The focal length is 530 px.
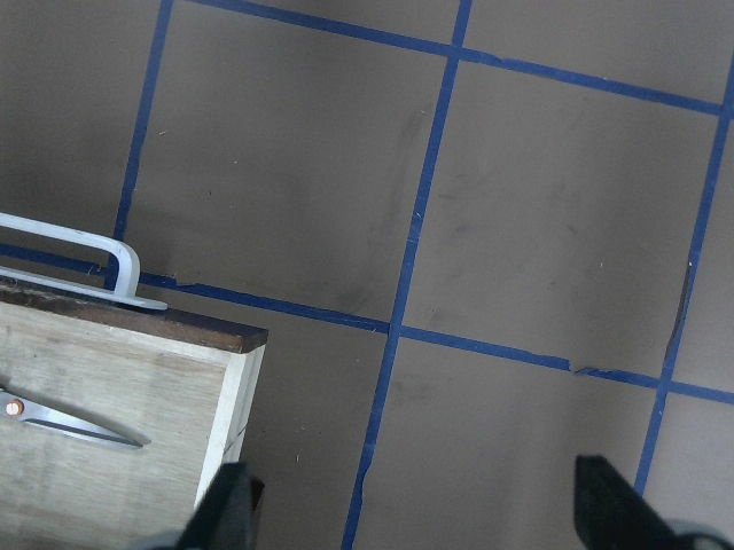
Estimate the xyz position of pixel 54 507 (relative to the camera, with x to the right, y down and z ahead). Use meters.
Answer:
(-0.201, 0.149, 0.332)

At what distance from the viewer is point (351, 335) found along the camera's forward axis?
457mm

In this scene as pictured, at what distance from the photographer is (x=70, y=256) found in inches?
17.79

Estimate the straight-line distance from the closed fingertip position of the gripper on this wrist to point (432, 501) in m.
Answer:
0.34

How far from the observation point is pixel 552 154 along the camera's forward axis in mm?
452

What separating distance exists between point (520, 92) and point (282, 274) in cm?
25.4

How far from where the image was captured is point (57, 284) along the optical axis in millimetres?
296

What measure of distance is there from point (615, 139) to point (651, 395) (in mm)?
225

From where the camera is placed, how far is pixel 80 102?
44.5 centimetres

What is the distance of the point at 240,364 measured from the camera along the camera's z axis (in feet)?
0.95

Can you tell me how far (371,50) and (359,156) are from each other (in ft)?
0.29

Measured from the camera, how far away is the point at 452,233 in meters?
0.45

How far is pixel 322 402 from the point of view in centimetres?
46.0

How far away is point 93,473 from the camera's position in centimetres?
33.4

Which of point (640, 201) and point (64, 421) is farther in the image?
point (640, 201)

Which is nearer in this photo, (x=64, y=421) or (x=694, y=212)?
(x=64, y=421)

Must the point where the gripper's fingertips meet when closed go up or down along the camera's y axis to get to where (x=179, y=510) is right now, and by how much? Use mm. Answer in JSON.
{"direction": "down", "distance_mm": 92}

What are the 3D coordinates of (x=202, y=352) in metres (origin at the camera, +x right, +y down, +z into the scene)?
(-0.094, 0.045, 0.292)

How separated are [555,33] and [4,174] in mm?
482

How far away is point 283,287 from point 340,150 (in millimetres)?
126

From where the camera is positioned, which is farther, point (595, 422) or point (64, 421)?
point (595, 422)

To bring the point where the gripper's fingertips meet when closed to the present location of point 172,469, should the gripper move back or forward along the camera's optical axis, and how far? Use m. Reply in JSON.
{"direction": "forward", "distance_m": 0.177}

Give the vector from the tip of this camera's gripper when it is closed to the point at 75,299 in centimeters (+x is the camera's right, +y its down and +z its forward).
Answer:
(-16.7, -4.5, 11.6)

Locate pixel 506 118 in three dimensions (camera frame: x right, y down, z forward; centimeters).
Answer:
(11.2, -13.0, 45.0)

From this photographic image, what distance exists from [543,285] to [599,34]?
0.715ft
